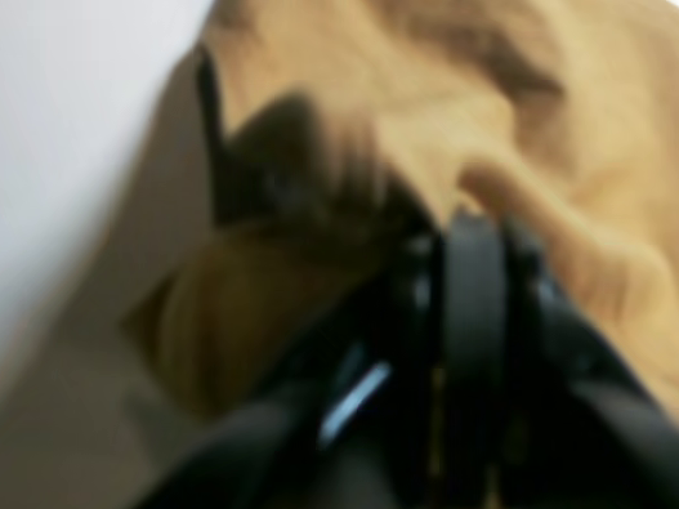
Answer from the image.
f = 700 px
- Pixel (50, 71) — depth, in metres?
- approximately 0.256 metres
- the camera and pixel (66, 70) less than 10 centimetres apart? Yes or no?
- no
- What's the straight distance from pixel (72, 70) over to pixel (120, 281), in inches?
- approximately 2.9 inches
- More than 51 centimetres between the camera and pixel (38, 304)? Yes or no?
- no
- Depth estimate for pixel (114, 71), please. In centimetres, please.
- approximately 26.1 centimetres
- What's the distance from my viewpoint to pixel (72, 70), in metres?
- approximately 0.258 metres
